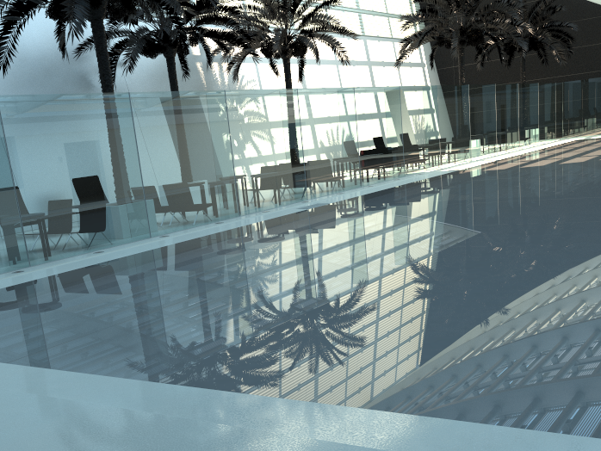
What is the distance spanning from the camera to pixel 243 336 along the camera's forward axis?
634 centimetres

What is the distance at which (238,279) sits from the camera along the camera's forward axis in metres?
9.14

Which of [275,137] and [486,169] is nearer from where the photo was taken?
[275,137]

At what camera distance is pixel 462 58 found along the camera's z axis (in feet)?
101

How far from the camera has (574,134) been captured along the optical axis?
38.7 m

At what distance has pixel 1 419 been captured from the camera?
15.1 feet

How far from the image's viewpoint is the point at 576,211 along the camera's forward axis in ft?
39.7

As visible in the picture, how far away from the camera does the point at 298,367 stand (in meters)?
5.30

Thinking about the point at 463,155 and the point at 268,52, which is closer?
the point at 268,52

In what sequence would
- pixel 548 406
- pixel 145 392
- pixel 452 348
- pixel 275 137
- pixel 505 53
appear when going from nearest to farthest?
1. pixel 548 406
2. pixel 145 392
3. pixel 452 348
4. pixel 275 137
5. pixel 505 53

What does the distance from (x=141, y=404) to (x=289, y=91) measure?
47.4ft

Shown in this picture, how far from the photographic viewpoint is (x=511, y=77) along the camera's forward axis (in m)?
41.3

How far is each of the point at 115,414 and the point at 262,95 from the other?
13660mm

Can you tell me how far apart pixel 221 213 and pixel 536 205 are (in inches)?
251

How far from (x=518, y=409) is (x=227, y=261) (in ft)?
22.9

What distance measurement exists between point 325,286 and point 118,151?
6.90 meters

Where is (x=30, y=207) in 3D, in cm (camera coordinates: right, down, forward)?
(-433, -29, 1206)

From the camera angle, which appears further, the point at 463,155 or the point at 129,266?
the point at 463,155

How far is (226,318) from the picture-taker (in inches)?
278

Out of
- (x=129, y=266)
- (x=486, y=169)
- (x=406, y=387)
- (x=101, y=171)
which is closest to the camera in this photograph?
(x=406, y=387)

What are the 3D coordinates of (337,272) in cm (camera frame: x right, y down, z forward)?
(43, 56, 893)

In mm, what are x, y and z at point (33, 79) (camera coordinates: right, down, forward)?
(-7100, -3823, 20502)

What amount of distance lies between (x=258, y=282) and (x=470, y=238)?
10.7 ft
